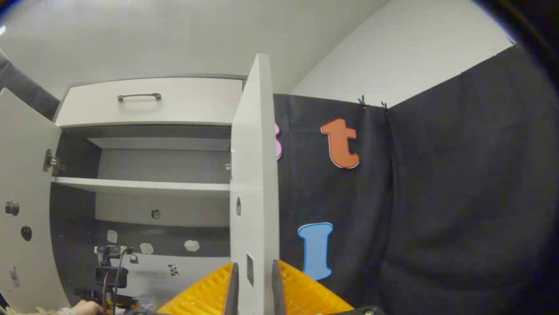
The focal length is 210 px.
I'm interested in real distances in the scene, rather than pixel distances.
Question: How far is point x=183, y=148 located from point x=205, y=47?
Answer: 53.9 inches.

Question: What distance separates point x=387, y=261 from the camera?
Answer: 32.7 inches.

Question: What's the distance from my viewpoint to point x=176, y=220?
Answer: 22.5 inches.

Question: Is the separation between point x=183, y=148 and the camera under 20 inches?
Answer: No.

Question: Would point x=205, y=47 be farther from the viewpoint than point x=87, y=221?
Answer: Yes.

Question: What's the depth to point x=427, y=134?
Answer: 33.2 inches.

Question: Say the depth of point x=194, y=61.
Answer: 63.2 inches.

